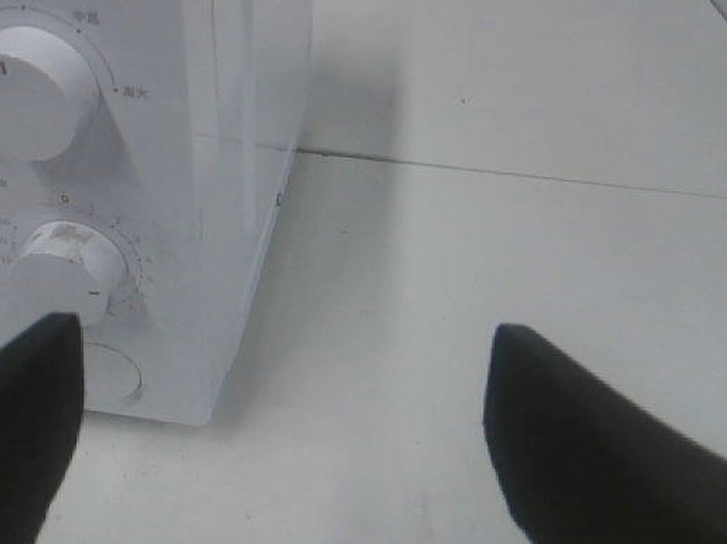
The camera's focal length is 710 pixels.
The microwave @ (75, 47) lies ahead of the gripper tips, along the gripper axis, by 11.1 cm.
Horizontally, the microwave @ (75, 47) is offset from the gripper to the left.
